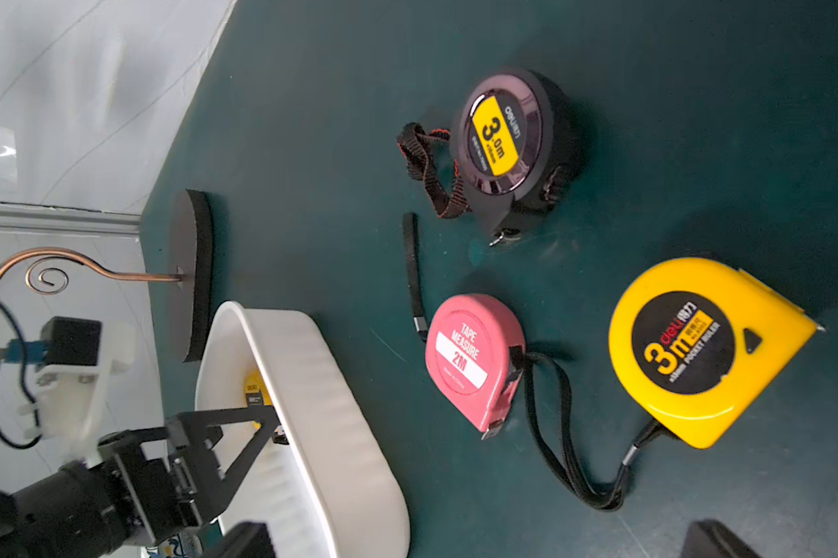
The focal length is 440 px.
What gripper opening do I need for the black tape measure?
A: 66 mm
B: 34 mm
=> A
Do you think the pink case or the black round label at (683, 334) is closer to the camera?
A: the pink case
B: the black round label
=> B
